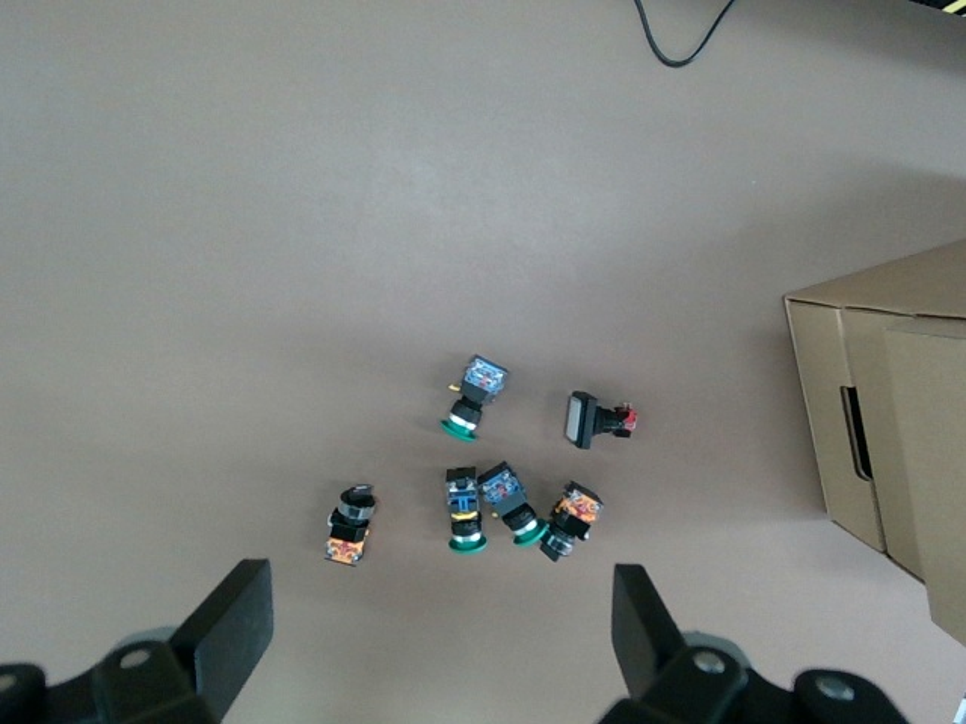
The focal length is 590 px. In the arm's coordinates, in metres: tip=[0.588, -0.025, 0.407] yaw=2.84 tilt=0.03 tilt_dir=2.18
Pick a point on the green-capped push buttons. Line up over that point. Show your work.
Green-capped push buttons: at (506, 490)
Going straight down, the gripper lands at: (460, 369)
Gap right in the image ≈ 0.042 m
Gap up in the image ≈ -0.114 m
Image right, in the arm's axes = (cos(yaw), sin(yaw)) = (cos(2.84), sin(2.84)) = (-0.955, 0.297)
Image up, in the arm's axes = (-sin(yaw), cos(yaw)) = (-0.297, -0.955)
Move = gap right × image right + gap up × image up = 0.042 × (-0.955, 0.297) + (-0.114) × (-0.297, -0.955) = (-0.006, 0.121) m
New position = tip + move = (0.588, -0.025) + (-0.006, 0.121) = (0.582, 0.096) m
Length of the move = √((-0.006)² + 0.121²) = 0.121 m
Already lined up (within 0.02 m)? 0.121 ≥ 0.02, so no
